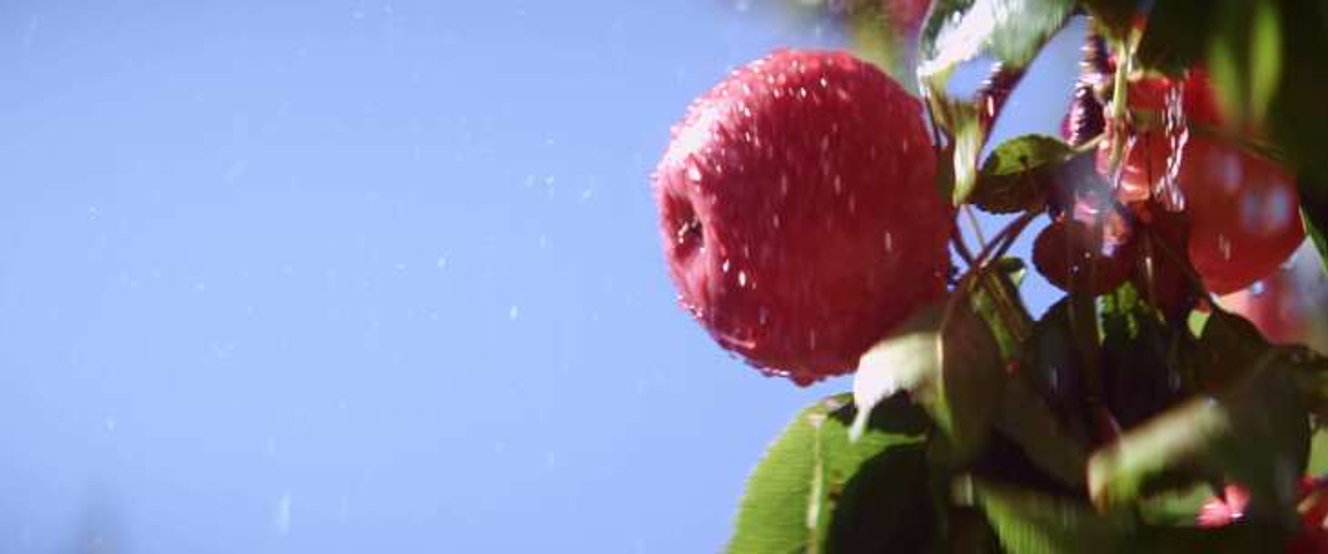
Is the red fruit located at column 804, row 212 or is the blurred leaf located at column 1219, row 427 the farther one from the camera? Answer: The red fruit
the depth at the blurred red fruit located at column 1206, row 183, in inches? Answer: Approximately 23.7in
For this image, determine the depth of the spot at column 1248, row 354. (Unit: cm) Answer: Approximately 56.2cm
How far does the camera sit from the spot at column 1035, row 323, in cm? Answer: Approximately 58.1cm
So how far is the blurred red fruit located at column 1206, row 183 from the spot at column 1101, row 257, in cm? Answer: Approximately 3.6cm
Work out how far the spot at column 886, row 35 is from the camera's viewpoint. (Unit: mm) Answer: Approximately 640mm
